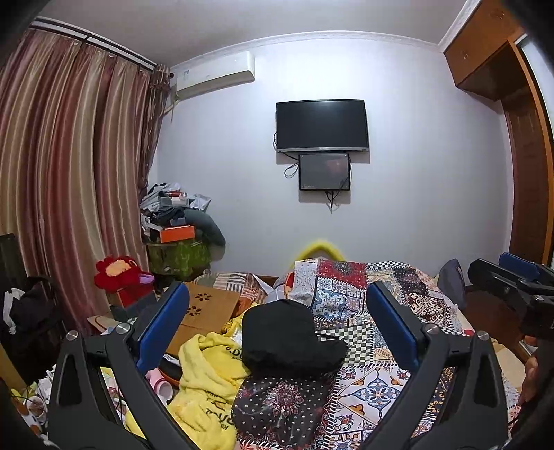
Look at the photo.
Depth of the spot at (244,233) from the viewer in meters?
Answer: 1.84
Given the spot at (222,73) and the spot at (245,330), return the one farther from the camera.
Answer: spot at (222,73)
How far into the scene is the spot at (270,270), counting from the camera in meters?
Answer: 1.84
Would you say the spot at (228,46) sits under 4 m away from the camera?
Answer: Yes
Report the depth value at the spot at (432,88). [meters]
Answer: 1.23
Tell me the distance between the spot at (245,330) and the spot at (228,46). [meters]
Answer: 2.37
